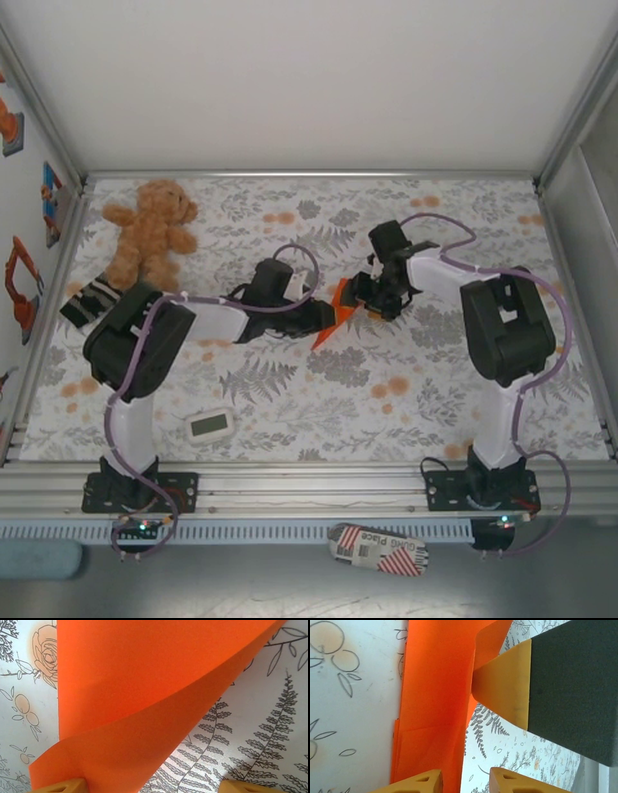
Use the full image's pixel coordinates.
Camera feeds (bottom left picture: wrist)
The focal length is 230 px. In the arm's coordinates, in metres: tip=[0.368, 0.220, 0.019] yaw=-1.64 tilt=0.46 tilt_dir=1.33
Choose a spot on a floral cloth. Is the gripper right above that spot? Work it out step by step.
Floral cloth: at (291, 713)
Where the gripper would land: (164, 775)
Offset right in the picture ≈ 0.042 m
Offset up in the picture ≈ 0.038 m
Picture right, in the arm's axes = (cos(yaw), sin(yaw)) = (cos(-1.64), sin(-1.64)) = (-0.069, -0.998)
Picture up, in the arm's axes = (-sin(yaw), cos(yaw)) = (0.998, -0.069)
Move = offset right × picture right + offset up × picture up = 0.042 × (-0.069, -0.998) + 0.038 × (0.998, -0.069) = (0.035, -0.045) m
Target = tip + move = (0.368, 0.220) + (0.035, -0.045) = (0.403, 0.175) m
Distance to move = √(0.035² + (-0.045)²) = 0.057 m
Lined up (within 0.02 m)? 0.057 ≥ 0.02, so no
